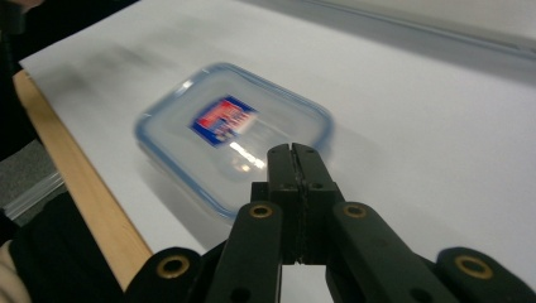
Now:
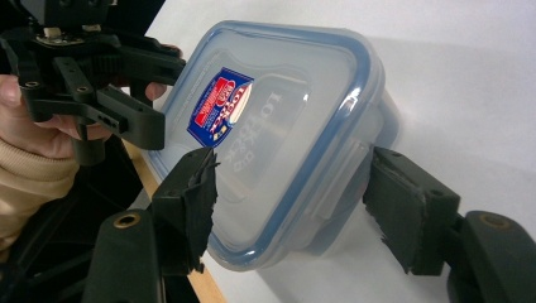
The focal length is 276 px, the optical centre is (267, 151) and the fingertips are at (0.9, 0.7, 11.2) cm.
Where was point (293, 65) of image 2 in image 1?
[286, 112]
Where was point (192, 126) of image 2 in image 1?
[195, 126]
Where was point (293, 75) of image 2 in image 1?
[285, 118]
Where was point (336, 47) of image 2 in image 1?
[312, 111]
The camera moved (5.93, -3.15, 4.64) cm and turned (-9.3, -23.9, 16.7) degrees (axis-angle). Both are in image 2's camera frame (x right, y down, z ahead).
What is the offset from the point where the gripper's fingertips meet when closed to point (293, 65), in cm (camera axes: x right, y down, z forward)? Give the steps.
Same point in image 1: (286, 112)
Lens distortion: small
Corrected for the turn = (286, 112) rotated by (9.3, 23.9, -16.7) degrees = (392, 34)
Disparity in x = 392 − 293 = 99 px
Pixels from centre = 392 − 267 = 125 px
Depth = (focal length × move right − pixels from centre × move ahead) ÷ disparity = (276 × 5.93 − 125 × 4.64) ÷ 99 = (1636.68 − 580) ÷ 99 = 1056.68 ÷ 99 = 10.7 cm
Right of the camera = (x − centre x) × depth ÷ focal length = (293 − 267) × 10.7 ÷ 276 = 1.0 cm
Down from the camera = (y − centre y) × depth ÷ focal length = (65 − 151) × 10.7 ÷ 276 = -3.3 cm
Offset = (right, down, depth) − fingertips = (1.0, -3.3, 10.7) − (0.9, 0.7, 11.2) = (0.1, -4.0, -0.5) cm
Between the fingers? no
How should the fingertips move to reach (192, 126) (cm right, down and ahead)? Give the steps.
Same point in image 1: (195, 126)
Lens distortion: small
Corrected for the turn = (195, 126) rotated by (9.3, 23.9, -16.7) degrees = (300, 86)
Disparity in x = 300 − 192 = 108 px
Pixels from centre = 300 − 267 = 33 px
Depth = (focal length × move right − pixels from centre × move ahead) ÷ disparity = (276 × 5.93 − 33 × 4.64) ÷ 108 = (1636.68 − 153.12) ÷ 108 = 1483.56 ÷ 108 = 13.7 cm
Right of the camera = (x − centre x) × depth ÷ focal length = (192 − 267) × 13.7 ÷ 276 = -3.7 cm
Down from the camera = (y − centre y) × depth ÷ focal length = (126 − 151) × 13.7 ÷ 276 = -1.2 cm
Offset = (right, down, depth) − fingertips = (-3.7, -1.2, 13.7) − (0.9, 0.7, 11.2) = (-4.6, -1.9, 2.5) cm
Between the fingers? no
